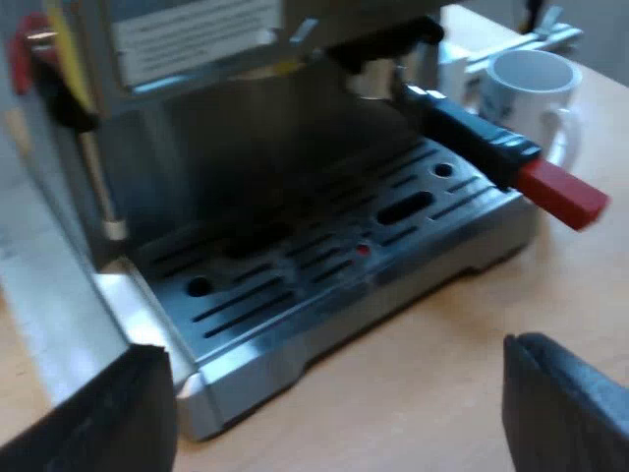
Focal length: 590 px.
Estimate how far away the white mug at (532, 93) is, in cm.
55.7
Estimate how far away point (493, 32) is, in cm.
81.0
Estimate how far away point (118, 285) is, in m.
0.405
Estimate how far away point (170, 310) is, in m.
0.383
